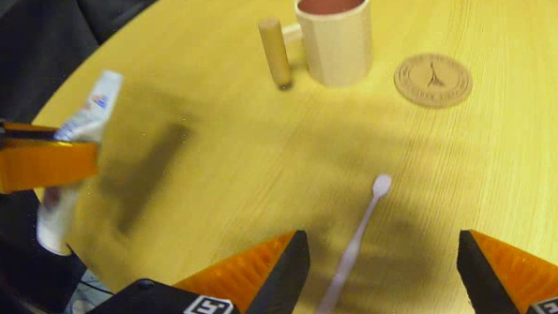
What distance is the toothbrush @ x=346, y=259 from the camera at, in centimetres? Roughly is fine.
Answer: Around 22 cm.
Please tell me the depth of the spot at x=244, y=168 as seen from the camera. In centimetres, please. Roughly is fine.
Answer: 30 cm from the camera.
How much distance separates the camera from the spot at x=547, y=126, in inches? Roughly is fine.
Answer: Depth: 8 in.
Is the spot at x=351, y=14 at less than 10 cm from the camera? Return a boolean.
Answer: False
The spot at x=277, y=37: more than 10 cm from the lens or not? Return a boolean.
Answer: True
